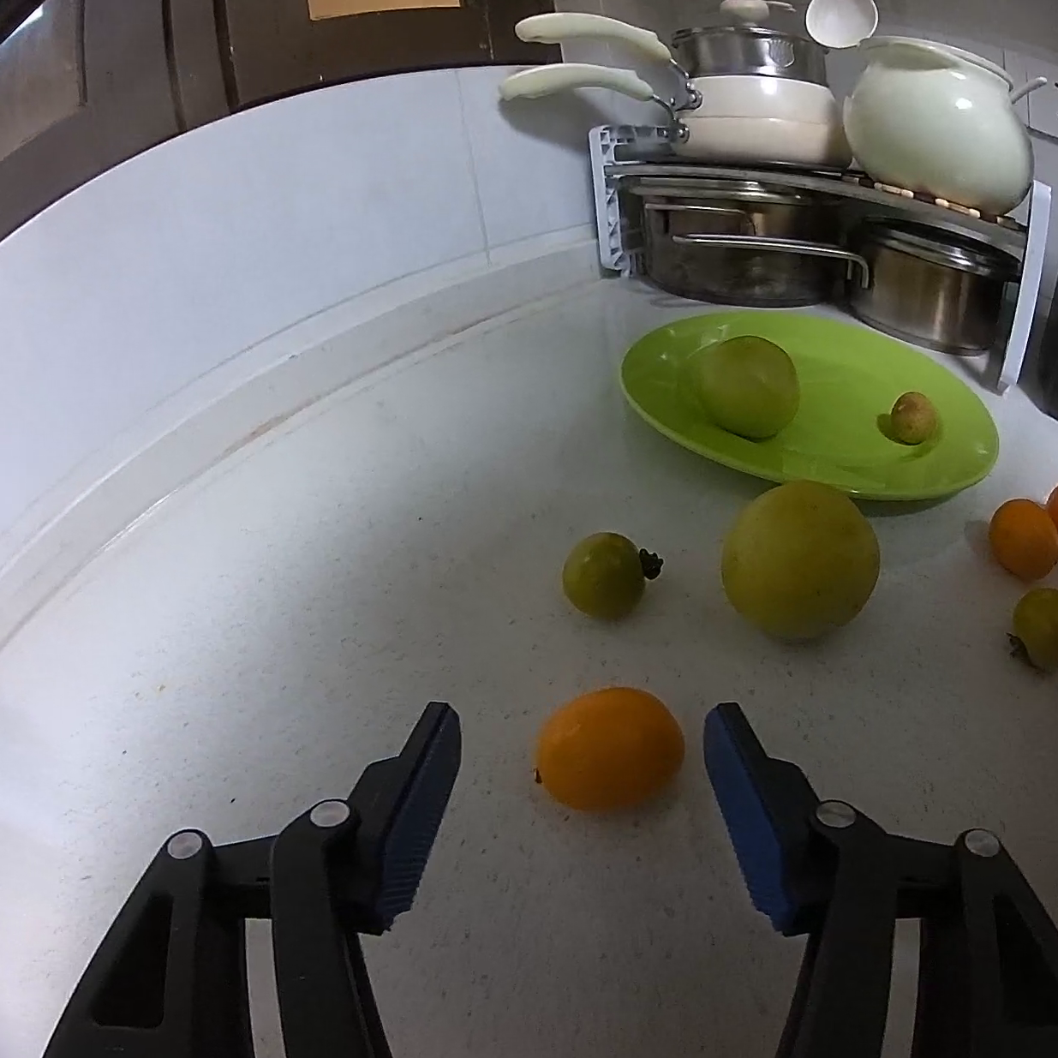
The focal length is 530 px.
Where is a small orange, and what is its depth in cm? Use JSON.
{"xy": [609, 748], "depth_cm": 12.3}
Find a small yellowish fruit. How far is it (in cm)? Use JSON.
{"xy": [913, 417], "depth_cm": 22.1}
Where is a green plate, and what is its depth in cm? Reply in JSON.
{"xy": [844, 459], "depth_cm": 22.9}
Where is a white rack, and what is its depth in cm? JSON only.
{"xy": [809, 180], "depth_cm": 28.3}
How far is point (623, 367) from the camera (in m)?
0.278
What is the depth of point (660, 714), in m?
0.131
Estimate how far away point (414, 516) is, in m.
0.238
